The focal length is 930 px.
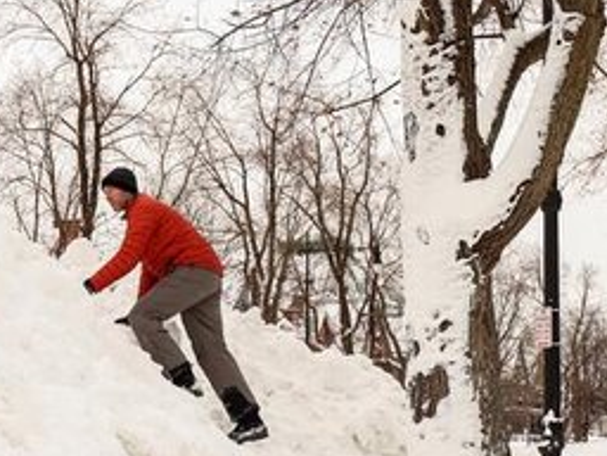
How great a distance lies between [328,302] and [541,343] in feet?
102

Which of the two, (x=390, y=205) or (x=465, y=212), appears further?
(x=390, y=205)

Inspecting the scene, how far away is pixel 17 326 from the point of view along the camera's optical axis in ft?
20.9

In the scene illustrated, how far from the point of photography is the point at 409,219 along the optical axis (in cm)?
698

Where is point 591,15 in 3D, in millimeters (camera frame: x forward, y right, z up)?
(6703, 1891, 1398)

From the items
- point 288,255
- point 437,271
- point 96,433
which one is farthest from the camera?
point 288,255

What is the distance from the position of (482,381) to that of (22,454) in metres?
3.24

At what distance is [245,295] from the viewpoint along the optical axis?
3027cm

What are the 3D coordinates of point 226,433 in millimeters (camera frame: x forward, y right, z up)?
(6658, -557, -1491)

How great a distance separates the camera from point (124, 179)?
741cm

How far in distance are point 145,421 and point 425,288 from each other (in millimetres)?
2212

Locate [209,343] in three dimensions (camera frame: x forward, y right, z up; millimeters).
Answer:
(6900, -701, -863)

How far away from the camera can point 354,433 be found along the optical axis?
24.3 ft

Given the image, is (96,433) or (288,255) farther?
(288,255)

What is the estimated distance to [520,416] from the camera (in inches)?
2811

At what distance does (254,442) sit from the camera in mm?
6655

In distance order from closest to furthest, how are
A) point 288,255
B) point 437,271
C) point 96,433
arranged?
point 96,433 < point 437,271 < point 288,255

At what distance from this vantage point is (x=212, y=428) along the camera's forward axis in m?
6.48

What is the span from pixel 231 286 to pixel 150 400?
3073 cm

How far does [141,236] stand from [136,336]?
2.53 ft

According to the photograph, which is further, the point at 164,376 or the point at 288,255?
the point at 288,255

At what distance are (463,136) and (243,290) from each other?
23.9 m

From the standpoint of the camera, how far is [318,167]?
26792mm
